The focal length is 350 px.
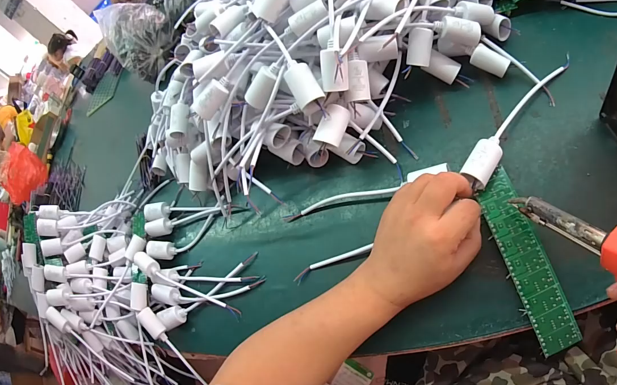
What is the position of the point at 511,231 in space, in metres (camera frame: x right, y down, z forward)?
(0.186, 0.041, 0.285)

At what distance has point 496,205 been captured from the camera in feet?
0.982

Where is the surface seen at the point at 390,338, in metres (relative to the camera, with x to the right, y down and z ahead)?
(0.076, 0.153, 0.332)

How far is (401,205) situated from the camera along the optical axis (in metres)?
0.297

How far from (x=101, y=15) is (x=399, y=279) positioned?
91.8 cm

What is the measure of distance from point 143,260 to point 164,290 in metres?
0.057

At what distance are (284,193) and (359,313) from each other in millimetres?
209

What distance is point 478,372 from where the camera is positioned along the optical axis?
36.0cm

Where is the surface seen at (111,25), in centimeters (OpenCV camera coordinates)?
(-52.2, -37.7, 69.6)

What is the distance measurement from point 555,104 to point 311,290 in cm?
35.2

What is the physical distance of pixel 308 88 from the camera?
332 mm

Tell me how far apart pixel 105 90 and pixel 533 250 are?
3.961 feet

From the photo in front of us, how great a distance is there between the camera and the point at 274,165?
18.85 inches

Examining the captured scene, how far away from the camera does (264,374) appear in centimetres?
30.6

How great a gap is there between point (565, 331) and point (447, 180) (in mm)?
182

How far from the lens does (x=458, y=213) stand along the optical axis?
10.45 inches

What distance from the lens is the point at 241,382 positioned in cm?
30.9

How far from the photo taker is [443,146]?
35.8 centimetres
